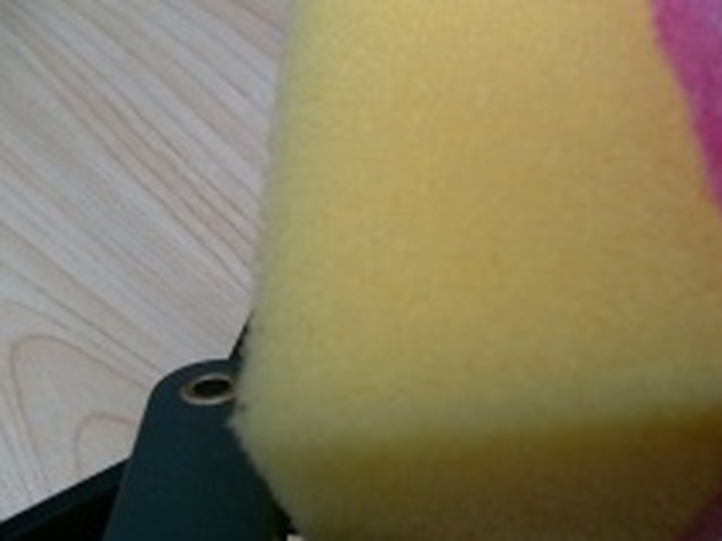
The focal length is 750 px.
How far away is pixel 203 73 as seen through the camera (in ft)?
0.746

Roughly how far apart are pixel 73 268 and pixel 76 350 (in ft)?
0.081

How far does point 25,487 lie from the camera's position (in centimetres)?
15.6

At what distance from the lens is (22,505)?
0.503 ft

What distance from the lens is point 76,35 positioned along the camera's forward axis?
0.818 feet

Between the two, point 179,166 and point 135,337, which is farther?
point 179,166

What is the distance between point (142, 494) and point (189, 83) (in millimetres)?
179

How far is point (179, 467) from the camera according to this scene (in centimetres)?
6.9

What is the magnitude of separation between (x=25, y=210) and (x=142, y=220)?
0.111 feet

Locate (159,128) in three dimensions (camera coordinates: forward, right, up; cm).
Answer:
(21.6, -5.7, 4.1)

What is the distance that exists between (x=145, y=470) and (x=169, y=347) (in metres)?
0.104

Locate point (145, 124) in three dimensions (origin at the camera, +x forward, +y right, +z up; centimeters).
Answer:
(21.7, -6.1, 4.2)

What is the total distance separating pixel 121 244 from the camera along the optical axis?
7.53 inches

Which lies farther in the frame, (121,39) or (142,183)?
(121,39)

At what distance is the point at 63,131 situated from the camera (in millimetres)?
221

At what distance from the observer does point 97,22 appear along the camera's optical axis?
0.252 m

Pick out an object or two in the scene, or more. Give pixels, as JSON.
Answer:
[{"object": "soft foam sponge", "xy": [504, 231]}]

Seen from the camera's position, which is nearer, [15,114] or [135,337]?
[135,337]
